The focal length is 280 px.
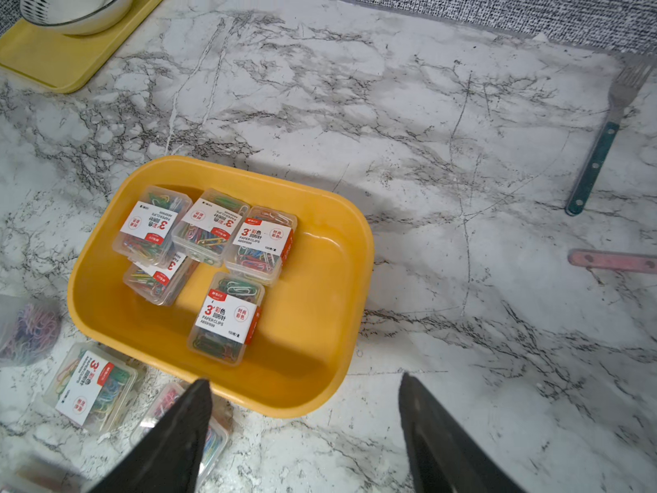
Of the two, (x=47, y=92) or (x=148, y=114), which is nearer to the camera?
(x=148, y=114)

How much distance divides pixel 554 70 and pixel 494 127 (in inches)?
4.70

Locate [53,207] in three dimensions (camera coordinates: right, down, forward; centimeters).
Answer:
(-35.2, -4.6, 32.2)

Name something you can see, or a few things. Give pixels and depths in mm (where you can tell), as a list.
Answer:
- dark-handled fork (605, 145): 316 mm
- pink-handled fork (639, 265)

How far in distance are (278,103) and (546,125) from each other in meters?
0.33

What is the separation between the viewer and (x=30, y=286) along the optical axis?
0.29 meters

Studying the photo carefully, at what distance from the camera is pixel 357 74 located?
0.38 meters

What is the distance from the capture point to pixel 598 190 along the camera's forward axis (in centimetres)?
30.8

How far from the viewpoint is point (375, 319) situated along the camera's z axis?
269 millimetres

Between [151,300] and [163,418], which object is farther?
[151,300]

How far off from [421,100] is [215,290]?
327mm

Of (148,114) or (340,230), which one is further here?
(148,114)

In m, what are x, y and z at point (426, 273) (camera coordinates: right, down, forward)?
(0.095, 0.024, 0.283)

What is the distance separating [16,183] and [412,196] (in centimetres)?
51.6

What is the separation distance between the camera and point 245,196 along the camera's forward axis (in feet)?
0.89

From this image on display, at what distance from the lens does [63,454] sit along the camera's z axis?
9.18 inches

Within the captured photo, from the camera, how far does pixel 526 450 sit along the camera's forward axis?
0.23m

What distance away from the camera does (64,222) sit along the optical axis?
1.027 ft
